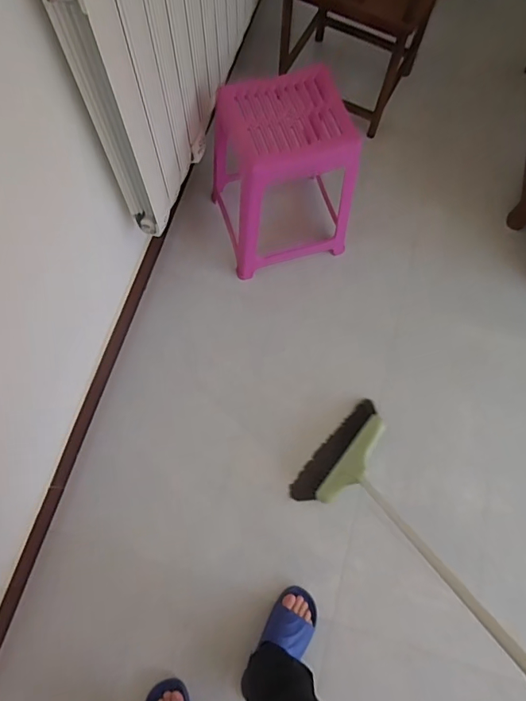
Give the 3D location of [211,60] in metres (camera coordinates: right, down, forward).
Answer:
(-0.137, -0.773, 1.257)

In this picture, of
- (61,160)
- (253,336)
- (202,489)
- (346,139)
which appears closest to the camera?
(61,160)

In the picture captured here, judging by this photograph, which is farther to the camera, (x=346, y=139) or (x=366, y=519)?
(x=366, y=519)

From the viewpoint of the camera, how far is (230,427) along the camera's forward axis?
4.341 feet

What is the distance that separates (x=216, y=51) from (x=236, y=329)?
766 millimetres

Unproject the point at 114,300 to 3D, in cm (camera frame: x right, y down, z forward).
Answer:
(-41.5, -14.1, 131.8)

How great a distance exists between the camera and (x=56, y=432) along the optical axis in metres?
1.201

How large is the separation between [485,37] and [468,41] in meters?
0.074

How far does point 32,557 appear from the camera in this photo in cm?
122.7

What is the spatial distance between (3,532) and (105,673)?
46.7cm

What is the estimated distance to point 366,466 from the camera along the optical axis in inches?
47.47

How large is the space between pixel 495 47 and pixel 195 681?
2.564m

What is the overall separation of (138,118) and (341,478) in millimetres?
970

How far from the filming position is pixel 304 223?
5.516ft

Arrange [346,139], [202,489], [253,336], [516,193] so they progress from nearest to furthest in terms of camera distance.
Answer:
[346,139] → [202,489] → [253,336] → [516,193]

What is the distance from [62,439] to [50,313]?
1.097 ft

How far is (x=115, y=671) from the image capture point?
1.196 meters

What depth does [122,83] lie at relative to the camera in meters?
0.833

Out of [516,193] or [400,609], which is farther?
[516,193]

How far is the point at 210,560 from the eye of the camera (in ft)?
4.059

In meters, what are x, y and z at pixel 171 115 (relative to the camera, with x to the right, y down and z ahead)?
(-0.214, -0.547, 1.097)

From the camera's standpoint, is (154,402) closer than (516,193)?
Yes

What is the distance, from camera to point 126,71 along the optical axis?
33.04 inches
